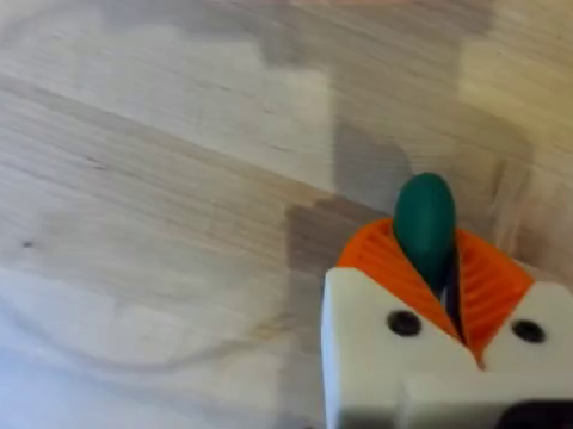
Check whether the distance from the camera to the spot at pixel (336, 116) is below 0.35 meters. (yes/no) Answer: Yes
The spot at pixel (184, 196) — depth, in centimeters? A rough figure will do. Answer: 21 centimeters.
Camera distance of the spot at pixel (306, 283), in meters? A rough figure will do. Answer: Its depth is about 0.23 meters.
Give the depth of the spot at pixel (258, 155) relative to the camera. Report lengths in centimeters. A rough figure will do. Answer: Somewhere near 21 centimeters.
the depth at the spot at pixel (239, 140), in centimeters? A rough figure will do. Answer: About 20 centimeters from the camera.
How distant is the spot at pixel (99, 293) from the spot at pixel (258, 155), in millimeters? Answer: 111 millimeters or so.
